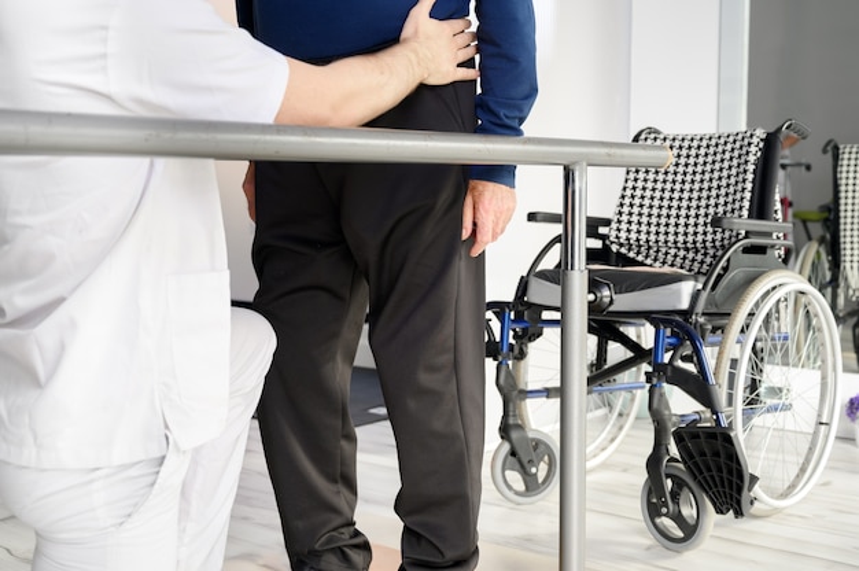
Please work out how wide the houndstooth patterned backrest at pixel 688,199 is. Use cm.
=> 48.4 centimeters, roughly.
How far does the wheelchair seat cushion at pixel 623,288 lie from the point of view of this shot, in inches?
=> Somewhere near 155.8 inches.
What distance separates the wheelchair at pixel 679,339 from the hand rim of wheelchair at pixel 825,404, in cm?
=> Somewhere around 51.0 centimeters.
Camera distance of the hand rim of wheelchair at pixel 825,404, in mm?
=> 4170 millimeters, roughly.
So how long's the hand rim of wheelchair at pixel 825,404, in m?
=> close to 0.554 meters
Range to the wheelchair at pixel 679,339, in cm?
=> I'd say 390.4 centimeters.
